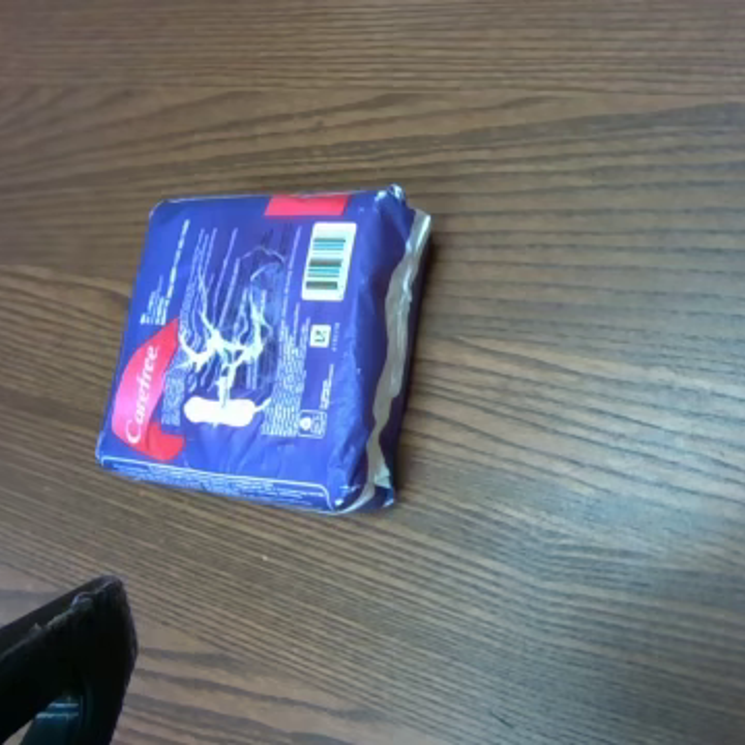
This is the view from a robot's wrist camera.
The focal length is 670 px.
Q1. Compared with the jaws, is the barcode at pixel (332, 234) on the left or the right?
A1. left

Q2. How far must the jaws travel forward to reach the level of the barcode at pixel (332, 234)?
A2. 0.193m

